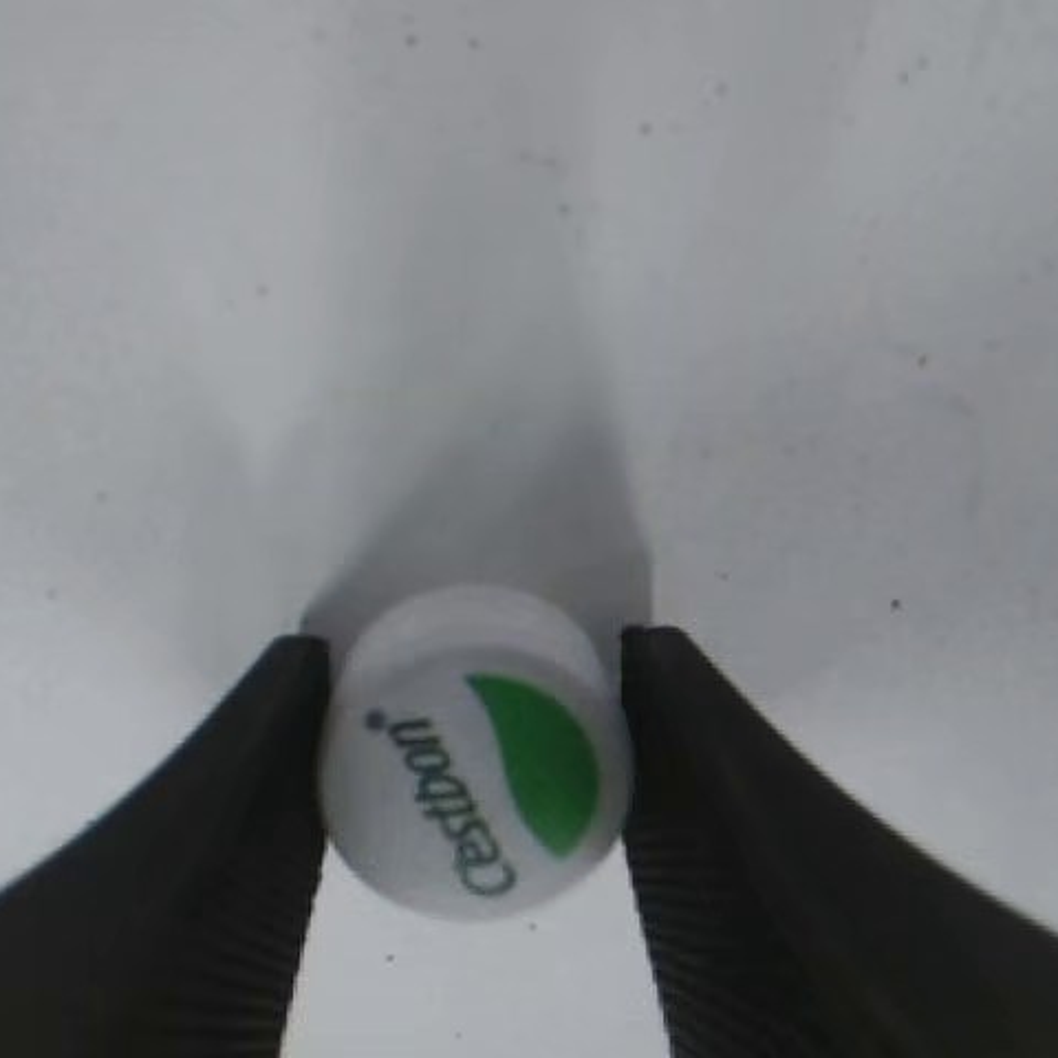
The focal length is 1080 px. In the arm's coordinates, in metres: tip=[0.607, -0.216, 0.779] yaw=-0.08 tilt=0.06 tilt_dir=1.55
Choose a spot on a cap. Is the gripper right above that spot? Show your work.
Cap: at (474, 748)
Going straight down, the gripper lands at: (479, 716)
Gap right in the image: about 0.000 m
Gap up in the image: about 0.006 m, after correcting for the viewing angle (in raw pixels, the point is below the landing spot)
Image right, in the arm's axes = (cos(yaw), sin(yaw)) = (cos(-0.08), sin(-0.08)) = (0.997, -0.080)
Image up, in the arm's axes = (-sin(yaw), cos(yaw)) = (0.080, 0.997)
Move = gap right * image right + gap up * image up = 0.000 * (0.997, -0.080) + 0.006 * (0.080, 0.997) = (0.000, 0.006) m
Goal = tip + move = (0.607, -0.216) + (0.000, 0.006) = (0.607, -0.210) m
Distance to move = sqrt(0.000^2 + 0.006^2) = 0.006 m
Lined up (within 0.02 m)? 0.006 < 0.02, so yes
